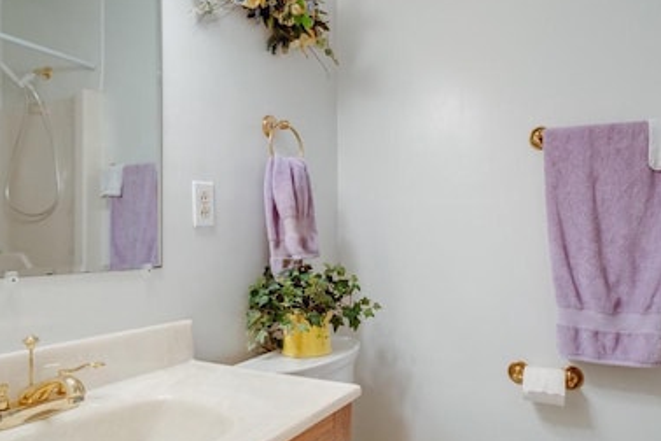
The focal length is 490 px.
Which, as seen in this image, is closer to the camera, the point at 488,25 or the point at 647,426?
the point at 647,426

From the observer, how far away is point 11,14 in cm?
103

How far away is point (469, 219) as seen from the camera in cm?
166

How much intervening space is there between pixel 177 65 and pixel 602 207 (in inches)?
49.3

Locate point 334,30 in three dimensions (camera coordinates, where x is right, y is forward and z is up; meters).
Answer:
(0.03, 1.94, 0.73)

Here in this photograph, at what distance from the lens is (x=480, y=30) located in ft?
5.44

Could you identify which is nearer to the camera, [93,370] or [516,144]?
[93,370]

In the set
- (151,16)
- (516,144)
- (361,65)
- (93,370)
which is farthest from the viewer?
(361,65)

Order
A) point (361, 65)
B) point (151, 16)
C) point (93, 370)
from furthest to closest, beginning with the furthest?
point (361, 65)
point (151, 16)
point (93, 370)

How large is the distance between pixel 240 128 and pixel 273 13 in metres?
0.36

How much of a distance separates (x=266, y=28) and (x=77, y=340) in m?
1.04

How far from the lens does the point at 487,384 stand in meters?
1.62

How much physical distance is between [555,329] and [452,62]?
3.21ft

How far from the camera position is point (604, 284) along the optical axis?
4.49 ft

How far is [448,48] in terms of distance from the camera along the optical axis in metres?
1.71

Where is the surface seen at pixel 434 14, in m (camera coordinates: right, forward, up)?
(0.38, 1.74, 0.73)

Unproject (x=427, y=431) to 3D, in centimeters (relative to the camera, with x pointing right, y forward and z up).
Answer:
(36, 173, -77)

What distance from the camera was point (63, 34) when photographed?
3.63ft

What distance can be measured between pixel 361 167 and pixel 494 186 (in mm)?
520

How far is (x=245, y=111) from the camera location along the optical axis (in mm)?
1531

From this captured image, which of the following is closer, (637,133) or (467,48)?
(637,133)

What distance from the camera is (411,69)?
179cm

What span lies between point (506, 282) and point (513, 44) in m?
0.80
